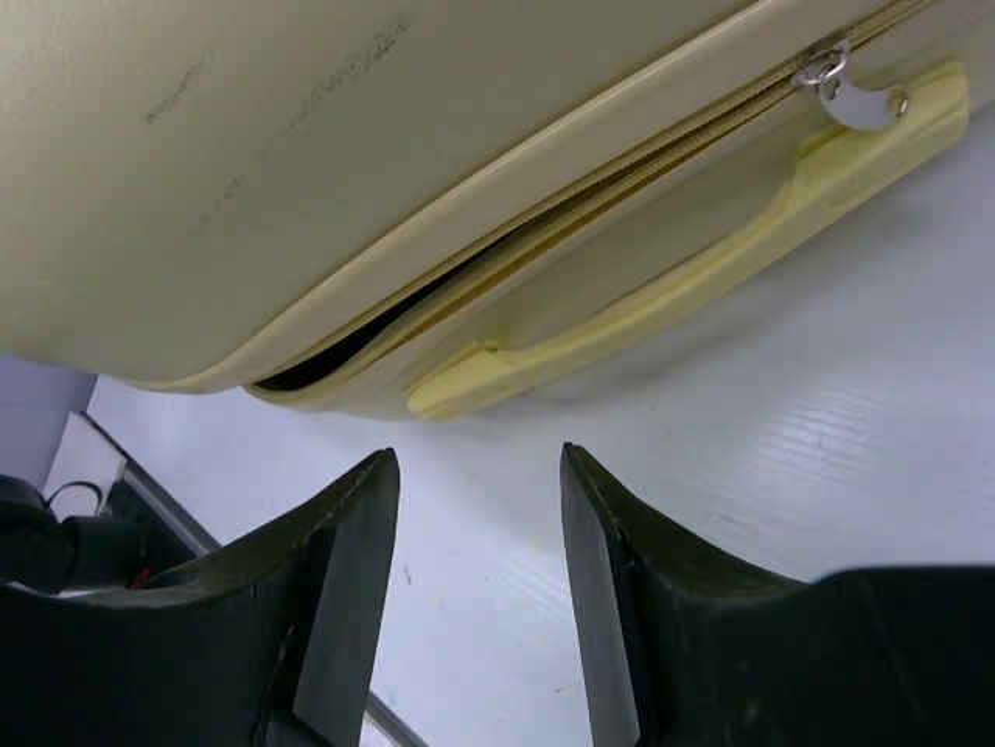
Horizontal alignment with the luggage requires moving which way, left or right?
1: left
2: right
1
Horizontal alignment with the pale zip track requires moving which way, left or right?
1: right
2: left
1
